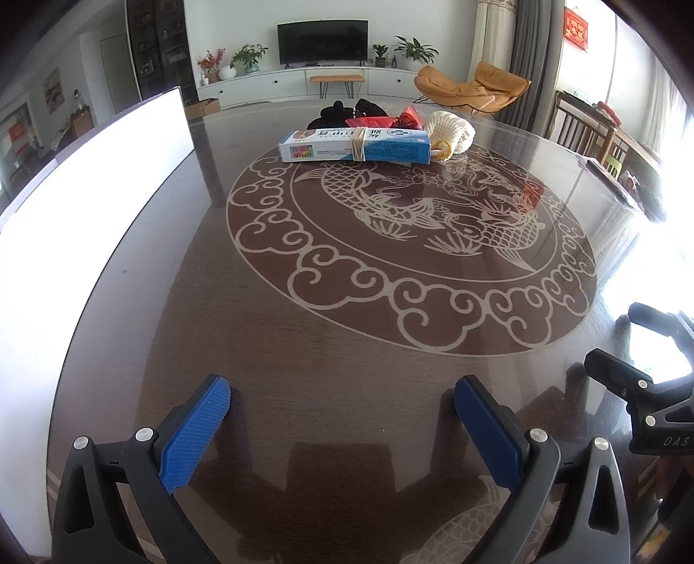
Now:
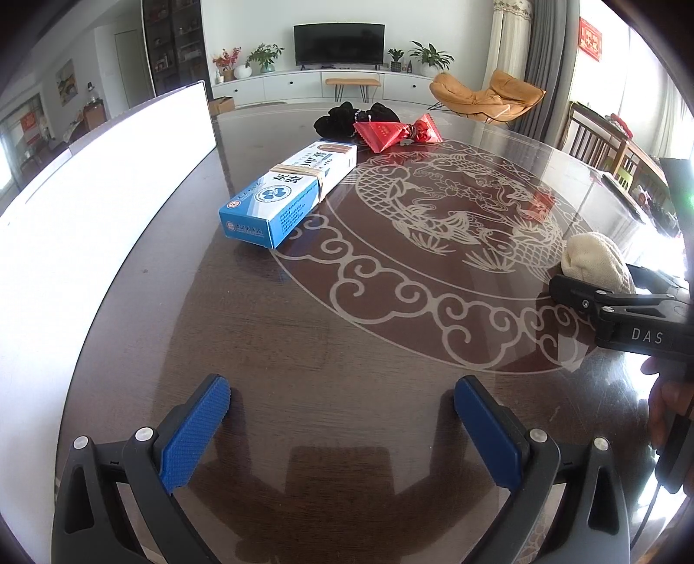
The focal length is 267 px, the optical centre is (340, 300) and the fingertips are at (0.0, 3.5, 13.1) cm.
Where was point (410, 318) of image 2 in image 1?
[365, 302]
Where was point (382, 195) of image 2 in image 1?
[347, 186]
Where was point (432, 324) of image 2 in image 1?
[387, 308]
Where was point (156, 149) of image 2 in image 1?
[136, 154]
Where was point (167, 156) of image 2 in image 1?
[147, 161]
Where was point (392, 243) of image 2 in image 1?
[351, 232]
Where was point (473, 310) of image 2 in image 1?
[432, 293]
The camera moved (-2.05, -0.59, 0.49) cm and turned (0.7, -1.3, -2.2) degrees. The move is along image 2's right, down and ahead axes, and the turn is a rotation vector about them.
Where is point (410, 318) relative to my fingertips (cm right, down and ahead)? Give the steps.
Match in image 1: (365, 302)
Lens distortion: small
Corrected for the turn = (365, 302) rotated by (-0.7, 1.3, 2.2) degrees = (371, 306)
Shift in x = 371 - 410 = -39 px
Pixels from centre = 371 - 340 = 31 px
Depth = (focal length * move right - pixels from centre * move ahead) / shift = (267 * (-2.05) - 31 * 0.49) / (-39) = (-547.35 - 15.19) / (-39) = -562.54 / (-39) = 14.4 cm
Right of the camera = (x - centre x) * depth / focal length = (410 - 340) * 14.4 / 267 = 3.8 cm
Down from the camera = (y - centre y) * depth / focal length = (318 - 300) * 14.4 / 267 = 1.0 cm
Offset = (right, down, depth) - fingertips = (3.8, 1.0, 14.4) - (0.0, 3.5, 13.1) = (3.8, -2.5, 1.3) cm
Would the fingertips close on that exact spot? no
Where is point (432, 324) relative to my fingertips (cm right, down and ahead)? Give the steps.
Match in image 1: (387, 308)
Lens distortion: too large to triangulate
Estimated depth ≈ 13.6 cm
Right of the camera ≈ 4.9 cm
Down from the camera ≈ 1.2 cm
Offset = (right, down, depth) - fingertips = (4.9, 1.2, 13.6) - (0.0, 3.5, 13.1) = (4.9, -2.3, 0.5) cm
Would the fingertips close on that exact spot? no
